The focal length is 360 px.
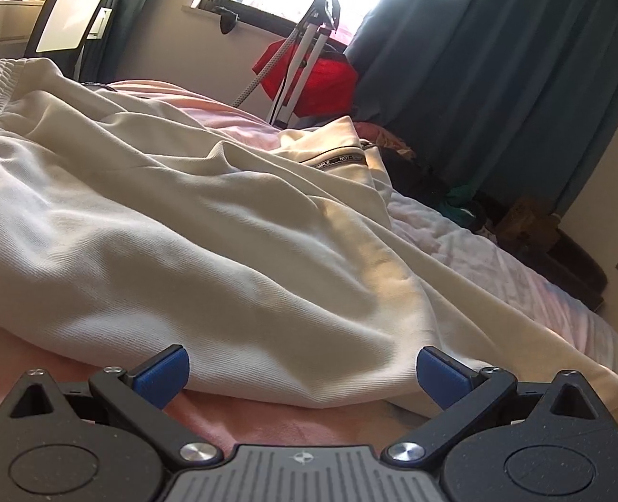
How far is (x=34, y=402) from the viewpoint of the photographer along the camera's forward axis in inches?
2.73

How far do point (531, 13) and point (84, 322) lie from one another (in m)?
2.094

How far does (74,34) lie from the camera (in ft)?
3.066

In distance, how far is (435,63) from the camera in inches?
56.28

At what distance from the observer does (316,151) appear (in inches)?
18.56

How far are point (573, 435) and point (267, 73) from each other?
1278 millimetres

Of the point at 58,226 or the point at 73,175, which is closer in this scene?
the point at 58,226

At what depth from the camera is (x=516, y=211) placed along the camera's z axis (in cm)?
165.2

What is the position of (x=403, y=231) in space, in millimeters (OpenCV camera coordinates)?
(158, -33, 581)

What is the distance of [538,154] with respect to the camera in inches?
64.19

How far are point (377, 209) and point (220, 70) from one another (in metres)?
1.474

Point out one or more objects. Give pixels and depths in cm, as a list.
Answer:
- red bag [315, 79]: 123.2 cm
- pink bed cover [15, 360]: 12.6 cm

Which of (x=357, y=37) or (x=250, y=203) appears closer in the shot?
(x=250, y=203)

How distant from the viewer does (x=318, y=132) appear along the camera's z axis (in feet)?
1.657

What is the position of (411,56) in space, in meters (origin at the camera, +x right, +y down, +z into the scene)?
(0.470, -0.898, 1.413)

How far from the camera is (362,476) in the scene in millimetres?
54

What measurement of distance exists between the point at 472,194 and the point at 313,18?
1.207 m

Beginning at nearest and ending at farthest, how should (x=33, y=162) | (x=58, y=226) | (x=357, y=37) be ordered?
(x=58, y=226)
(x=33, y=162)
(x=357, y=37)
